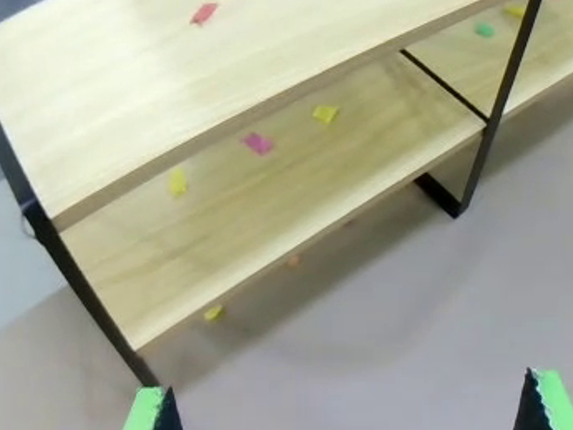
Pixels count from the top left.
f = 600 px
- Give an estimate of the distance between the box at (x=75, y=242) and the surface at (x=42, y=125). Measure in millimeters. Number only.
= not in this picture
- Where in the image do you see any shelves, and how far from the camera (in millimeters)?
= (x=233, y=53), 371 millimeters
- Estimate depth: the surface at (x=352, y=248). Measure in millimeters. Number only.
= 685
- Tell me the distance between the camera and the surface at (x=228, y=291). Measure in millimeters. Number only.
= 479
